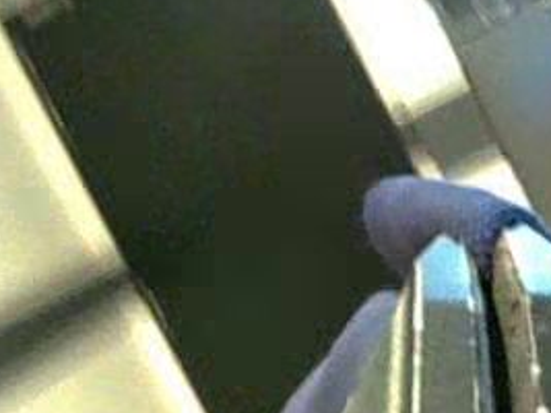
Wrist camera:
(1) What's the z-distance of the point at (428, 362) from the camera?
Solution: 77 millimeters
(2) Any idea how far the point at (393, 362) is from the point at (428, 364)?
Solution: 3 millimeters
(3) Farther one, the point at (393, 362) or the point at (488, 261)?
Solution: the point at (488, 261)
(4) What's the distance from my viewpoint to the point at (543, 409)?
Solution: 71 millimeters
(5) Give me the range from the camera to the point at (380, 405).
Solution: 77 millimeters
